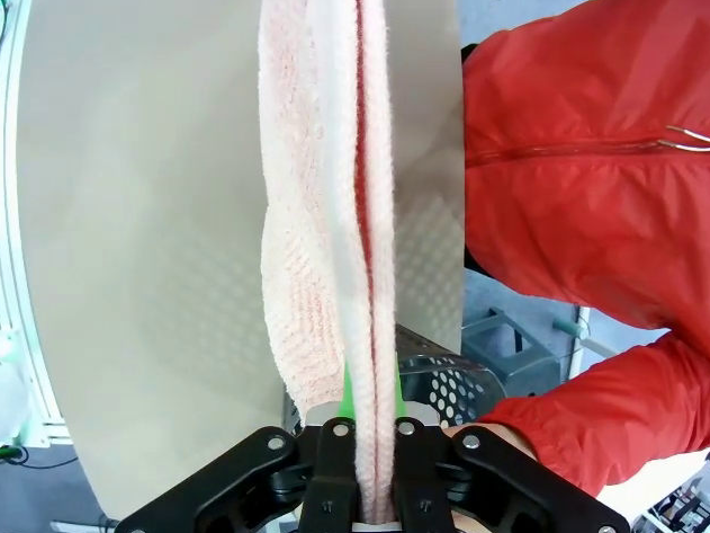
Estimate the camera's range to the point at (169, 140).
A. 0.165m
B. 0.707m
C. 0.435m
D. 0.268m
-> C. 0.435m
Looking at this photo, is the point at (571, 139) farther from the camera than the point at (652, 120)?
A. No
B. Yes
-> B. Yes
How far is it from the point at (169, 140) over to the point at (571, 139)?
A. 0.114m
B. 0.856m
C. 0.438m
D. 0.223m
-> C. 0.438m
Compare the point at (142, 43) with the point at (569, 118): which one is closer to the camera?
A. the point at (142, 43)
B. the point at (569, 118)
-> B. the point at (569, 118)
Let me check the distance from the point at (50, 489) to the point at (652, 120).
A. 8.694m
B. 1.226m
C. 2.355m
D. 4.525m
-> C. 2.355m
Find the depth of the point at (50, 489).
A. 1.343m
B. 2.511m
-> A. 1.343m
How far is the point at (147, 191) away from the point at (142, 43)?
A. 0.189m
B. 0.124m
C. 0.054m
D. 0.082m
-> A. 0.189m
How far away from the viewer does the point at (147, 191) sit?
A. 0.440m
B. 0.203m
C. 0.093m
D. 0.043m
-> A. 0.440m
